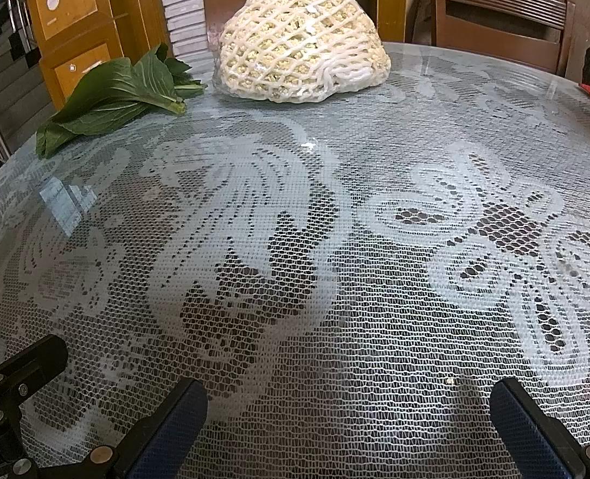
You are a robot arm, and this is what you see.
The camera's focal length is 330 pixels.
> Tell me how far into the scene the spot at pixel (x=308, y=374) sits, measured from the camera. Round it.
12 cm.
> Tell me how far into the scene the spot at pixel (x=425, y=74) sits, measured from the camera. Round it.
32 cm.
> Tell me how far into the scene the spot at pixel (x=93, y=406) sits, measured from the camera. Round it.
12 cm.
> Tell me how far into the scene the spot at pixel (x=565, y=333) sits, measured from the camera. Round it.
11 cm.
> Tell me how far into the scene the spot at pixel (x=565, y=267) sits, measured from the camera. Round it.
14 cm.
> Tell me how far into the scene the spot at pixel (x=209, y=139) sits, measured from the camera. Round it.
25 cm.
